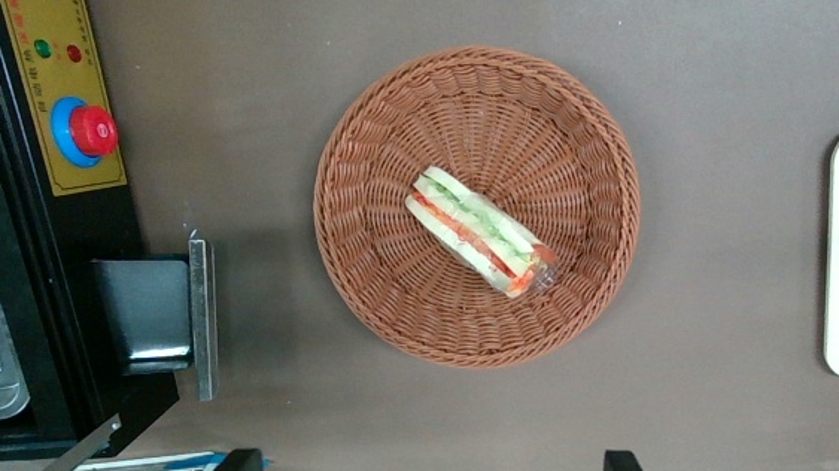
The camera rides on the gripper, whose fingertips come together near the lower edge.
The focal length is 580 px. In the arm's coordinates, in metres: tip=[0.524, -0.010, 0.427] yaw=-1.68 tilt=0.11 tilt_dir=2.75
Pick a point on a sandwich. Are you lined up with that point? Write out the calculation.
Sandwich: pixel (482, 230)
Going straight down, the gripper lands at: (475, 232)
Offset right in the picture ~ 0.006 m
Offset up in the picture ~ 0.002 m
Picture right, in the arm's axes = (cos(yaw), sin(yaw)) = (cos(-1.68), sin(-1.68)) = (-0.109, -0.994)
Picture up, in the arm's axes = (-sin(yaw), cos(yaw)) = (0.994, -0.109)
Move = offset right * picture right + offset up * picture up = 0.006 * (-0.109, -0.994) + 0.002 * (0.994, -0.109) = (0.001, -0.006) m
New position = tip + move = (0.524, -0.010) + (0.001, -0.006) = (0.525, -0.016) m
Length of the move = sqrt(0.001**2 + (-0.006)**2) = 0.006 m
Lined up (within 0.02 m)? 0.006 < 0.02, so yes
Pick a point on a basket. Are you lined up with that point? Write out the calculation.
Basket: pixel (373, 280)
Going straight down, the gripper lands at: (475, 232)
Offset right in the picture ~ -0.104 m
Offset up in the picture ~ -0.061 m
Picture right, in the arm's axes = (cos(yaw), sin(yaw)) = (cos(-1.68), sin(-1.68)) = (-0.109, -0.994)
Picture up, in the arm's axes = (-sin(yaw), cos(yaw)) = (0.994, -0.109)
Move = offset right * picture right + offset up * picture up = -0.104 * (-0.109, -0.994) + (-0.061) * (0.994, -0.109) = (-0.049, 0.110) m
New position = tip + move = (0.524, -0.010) + (-0.049, 0.110) = (0.475, 0.100) m
Length of the move = sqrt((-0.049)**2 + 0.110**2) = 0.120 m
Lined up (within 0.02 m)? 0.120 >= 0.02, so no
